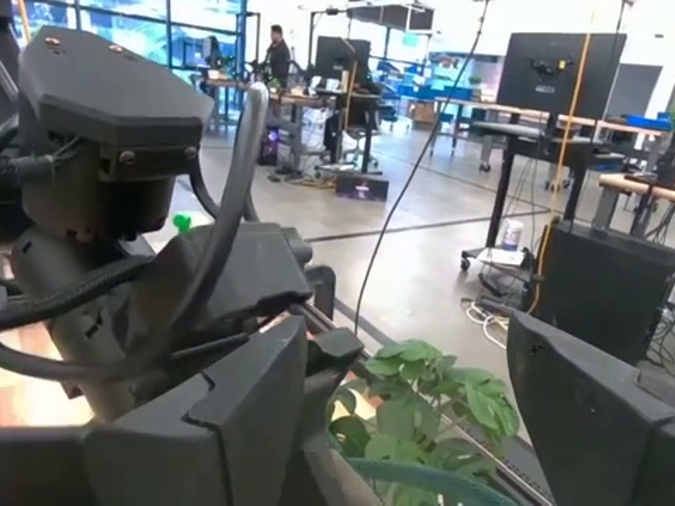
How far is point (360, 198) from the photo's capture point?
170.70 inches

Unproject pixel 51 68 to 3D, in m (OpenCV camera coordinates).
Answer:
(-0.103, -0.067, 0.171)

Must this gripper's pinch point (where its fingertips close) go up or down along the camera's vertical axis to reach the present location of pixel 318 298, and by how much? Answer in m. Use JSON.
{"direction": "down", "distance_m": 0.048}

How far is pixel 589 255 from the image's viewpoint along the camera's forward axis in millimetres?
2010

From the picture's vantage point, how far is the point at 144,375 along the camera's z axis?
171 mm

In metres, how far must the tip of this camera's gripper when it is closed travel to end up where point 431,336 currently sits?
2.183

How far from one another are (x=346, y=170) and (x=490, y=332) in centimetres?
257.1

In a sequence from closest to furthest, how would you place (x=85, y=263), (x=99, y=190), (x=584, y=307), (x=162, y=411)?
(x=162, y=411) < (x=99, y=190) < (x=85, y=263) < (x=584, y=307)

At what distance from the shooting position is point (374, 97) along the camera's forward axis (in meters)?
4.313

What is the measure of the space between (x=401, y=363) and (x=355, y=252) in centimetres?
277.9

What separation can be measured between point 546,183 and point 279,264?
14.113 feet

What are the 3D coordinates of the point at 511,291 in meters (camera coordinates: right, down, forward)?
(1.032, 0.229, 2.638)

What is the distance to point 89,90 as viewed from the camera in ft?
0.551

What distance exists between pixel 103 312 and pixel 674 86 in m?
4.859

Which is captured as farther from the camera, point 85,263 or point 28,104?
point 85,263

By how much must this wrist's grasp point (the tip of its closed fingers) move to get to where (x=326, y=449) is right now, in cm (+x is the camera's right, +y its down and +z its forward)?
(-2.2, 6.5, 8.7)

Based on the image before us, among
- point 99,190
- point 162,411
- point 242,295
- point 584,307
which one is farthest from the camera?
point 584,307

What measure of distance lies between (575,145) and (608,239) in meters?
0.546

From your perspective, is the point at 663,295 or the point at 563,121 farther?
the point at 563,121

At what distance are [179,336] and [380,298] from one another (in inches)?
94.97

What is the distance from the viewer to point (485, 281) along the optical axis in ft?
9.054

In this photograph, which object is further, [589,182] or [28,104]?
[589,182]

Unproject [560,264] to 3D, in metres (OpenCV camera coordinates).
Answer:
(1.068, 0.057, 2.110)

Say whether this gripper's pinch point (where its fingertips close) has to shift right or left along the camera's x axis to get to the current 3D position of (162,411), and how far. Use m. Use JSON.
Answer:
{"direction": "left", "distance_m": 0.041}

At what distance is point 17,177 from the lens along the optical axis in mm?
183

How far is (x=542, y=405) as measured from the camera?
0.086m

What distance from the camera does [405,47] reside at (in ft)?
16.407
